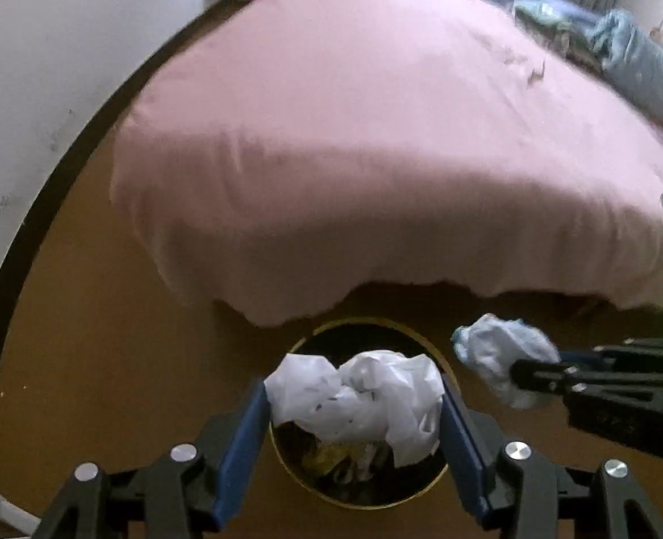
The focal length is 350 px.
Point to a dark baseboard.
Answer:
[2,280]

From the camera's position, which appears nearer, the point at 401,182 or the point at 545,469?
the point at 545,469

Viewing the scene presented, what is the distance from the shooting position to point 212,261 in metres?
0.433

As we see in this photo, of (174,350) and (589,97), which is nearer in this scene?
(174,350)

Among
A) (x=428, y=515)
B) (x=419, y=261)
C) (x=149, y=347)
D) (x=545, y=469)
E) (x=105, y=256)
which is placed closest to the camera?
(x=545, y=469)

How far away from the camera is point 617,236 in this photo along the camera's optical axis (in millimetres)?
440

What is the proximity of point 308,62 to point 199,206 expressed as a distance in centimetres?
32.4

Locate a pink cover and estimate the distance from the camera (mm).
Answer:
(378, 143), 381 mm

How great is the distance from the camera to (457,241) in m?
0.435

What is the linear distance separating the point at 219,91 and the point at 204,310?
45.2 cm

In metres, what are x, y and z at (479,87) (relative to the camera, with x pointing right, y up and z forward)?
(0.297, 0.386, 0.607)

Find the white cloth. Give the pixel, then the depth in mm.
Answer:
(497,351), 202 mm

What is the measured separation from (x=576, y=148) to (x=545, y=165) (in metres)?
0.267

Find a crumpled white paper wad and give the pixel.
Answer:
(358, 402)

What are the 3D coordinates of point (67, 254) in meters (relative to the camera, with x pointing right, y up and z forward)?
(-0.706, 0.059, 0.737)

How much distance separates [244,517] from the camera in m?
0.490

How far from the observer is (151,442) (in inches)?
21.24

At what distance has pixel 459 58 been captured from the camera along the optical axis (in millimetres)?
700

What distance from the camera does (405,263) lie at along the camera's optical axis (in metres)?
0.469

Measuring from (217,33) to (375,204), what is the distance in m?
0.517

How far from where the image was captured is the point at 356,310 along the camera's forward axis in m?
0.735
